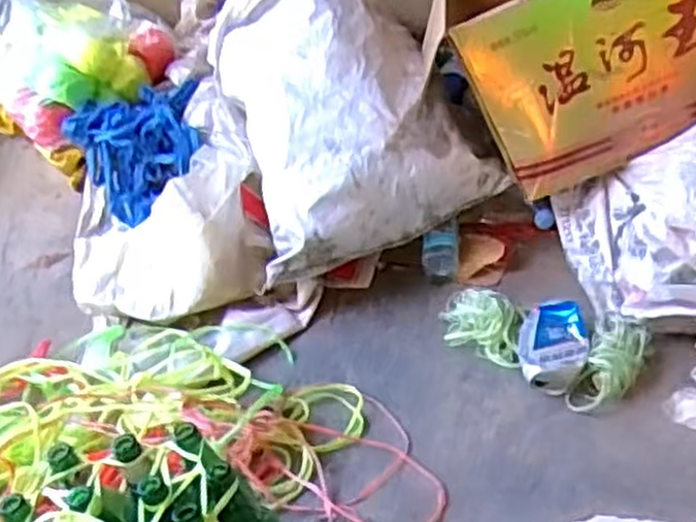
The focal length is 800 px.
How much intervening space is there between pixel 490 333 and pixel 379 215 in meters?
0.251

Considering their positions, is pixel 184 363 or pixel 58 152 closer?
pixel 184 363

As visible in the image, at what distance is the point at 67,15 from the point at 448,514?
1.241m

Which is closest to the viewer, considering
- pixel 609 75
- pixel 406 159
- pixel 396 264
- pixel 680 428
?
pixel 680 428

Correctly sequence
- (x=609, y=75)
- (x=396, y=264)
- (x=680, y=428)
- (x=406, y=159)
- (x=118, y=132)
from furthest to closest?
(x=118, y=132), (x=396, y=264), (x=406, y=159), (x=609, y=75), (x=680, y=428)

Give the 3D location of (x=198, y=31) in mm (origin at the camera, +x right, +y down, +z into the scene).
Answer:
(-288, -447, 1643)

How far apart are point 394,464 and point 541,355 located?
260 millimetres

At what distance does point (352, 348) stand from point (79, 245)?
1.758 feet

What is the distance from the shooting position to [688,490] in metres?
0.907

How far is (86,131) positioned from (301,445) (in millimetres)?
801

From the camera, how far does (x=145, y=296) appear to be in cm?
130.3

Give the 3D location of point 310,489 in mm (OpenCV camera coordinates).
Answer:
(-45, 286, 978)

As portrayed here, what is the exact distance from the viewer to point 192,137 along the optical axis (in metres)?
1.490

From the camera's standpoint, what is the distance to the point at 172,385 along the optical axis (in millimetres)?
1124

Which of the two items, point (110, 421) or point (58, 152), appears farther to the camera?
point (58, 152)

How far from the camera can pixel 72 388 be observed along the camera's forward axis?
1146mm

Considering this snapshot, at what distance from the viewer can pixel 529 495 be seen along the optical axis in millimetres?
949

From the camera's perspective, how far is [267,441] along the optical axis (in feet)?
3.374

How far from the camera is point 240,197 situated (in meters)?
1.290

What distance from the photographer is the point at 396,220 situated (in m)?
1.228

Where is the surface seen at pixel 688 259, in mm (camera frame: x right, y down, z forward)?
(449, -2, 1016)

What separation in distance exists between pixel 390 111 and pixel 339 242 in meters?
0.210
